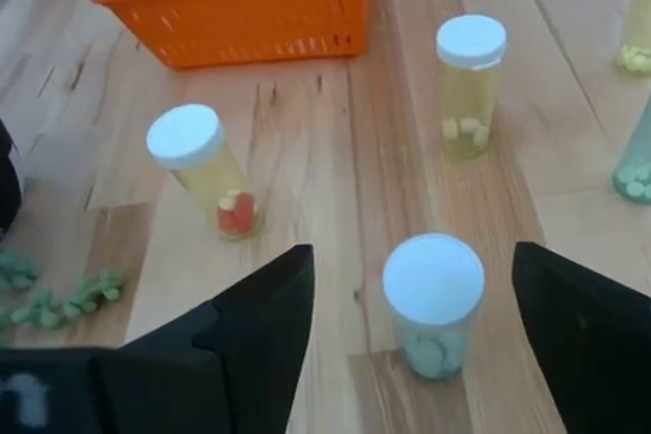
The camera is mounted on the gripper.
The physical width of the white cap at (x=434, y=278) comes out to 1.0in.
